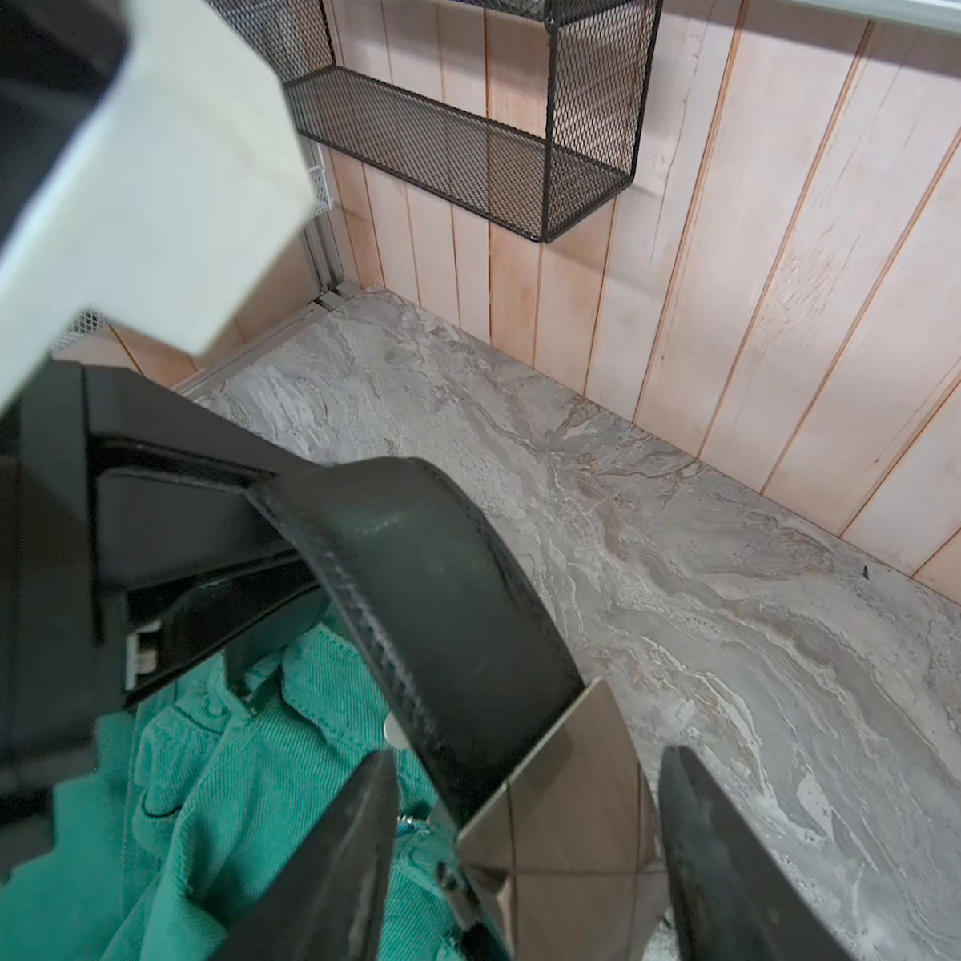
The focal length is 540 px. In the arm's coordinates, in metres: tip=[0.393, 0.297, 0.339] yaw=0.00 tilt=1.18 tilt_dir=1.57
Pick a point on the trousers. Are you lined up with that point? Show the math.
Trousers: at (193, 790)
Where the gripper would land if lowered straight down: (534, 919)
Gap right in the picture ≈ -0.221 m
Gap up in the picture ≈ 0.057 m
Picture right, in the arm's axes = (cos(yaw), sin(yaw)) = (cos(0.00), sin(0.00)) = (1.000, 0.000)
Picture up, in the arm's axes = (-sin(yaw), cos(yaw)) = (0.000, 1.000)
Move = gap right × picture right + gap up × picture up = -0.221 × (1.000, 0.000) + 0.057 × (0.000, 1.000) = (-0.221, 0.057) m
Target = tip + move = (0.393, 0.297) + (-0.221, 0.057) = (0.172, 0.354) m
Length of the move = √((-0.221)² + 0.057²) = 0.228 m
Lined up (within 0.02 m)? 0.228 ≥ 0.02, so no
